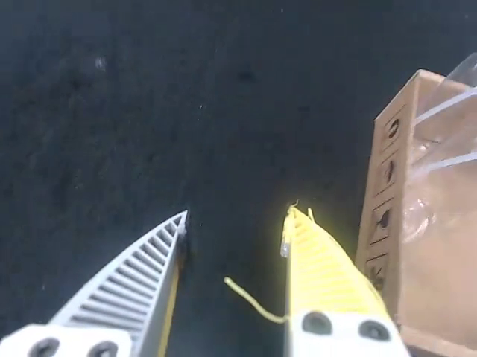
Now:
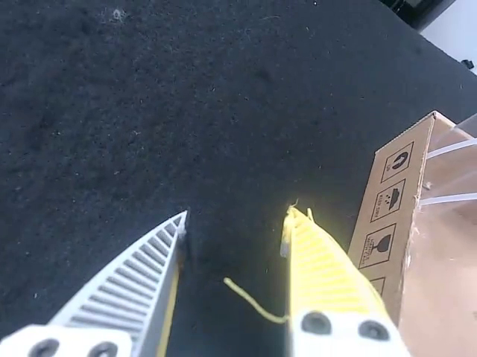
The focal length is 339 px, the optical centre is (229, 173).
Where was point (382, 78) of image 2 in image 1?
[371, 38]
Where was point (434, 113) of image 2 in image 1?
[419, 72]
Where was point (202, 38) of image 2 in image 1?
[178, 55]
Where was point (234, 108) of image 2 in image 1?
[221, 116]
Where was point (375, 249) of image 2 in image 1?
[378, 225]
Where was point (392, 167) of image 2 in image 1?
[388, 136]
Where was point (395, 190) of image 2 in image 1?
[391, 161]
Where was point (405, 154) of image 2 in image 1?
[398, 121]
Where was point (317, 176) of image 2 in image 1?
[316, 161]
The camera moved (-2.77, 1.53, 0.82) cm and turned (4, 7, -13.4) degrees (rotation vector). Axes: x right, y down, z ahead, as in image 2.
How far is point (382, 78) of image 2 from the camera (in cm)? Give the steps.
In image 1: (371, 38)
Lens distortion: small
Corrected for the turn = (371, 38) rotated by (-4, -7, 13.4) degrees = (345, 99)
Shift in x = 345 - 382 = -37 px
Pixels from centre = 345 - 229 = 116 px
Depth = (focal length * move right - pixels from centre * move ahead) / shift = (339 * (-2.77) - 116 * 0.82) / (-37) = (-939.03 - 95.12) / (-37) = -1034.15 / (-37) = 28.0 cm
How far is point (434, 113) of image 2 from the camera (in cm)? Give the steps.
In image 1: (419, 72)
Lens distortion: small
Corrected for the turn = (419, 72) rotated by (-4, -7, 13.4) degrees = (380, 141)
Shift in x = 380 - 434 = -54 px
Pixels from centre = 380 - 229 = 151 px
Depth = (focal length * move right - pixels from centre * move ahead) / shift = (339 * (-2.77) - 151 * 0.82) / (-54) = (-939.03 - 123.82) / (-54) = -1062.85 / (-54) = 19.7 cm
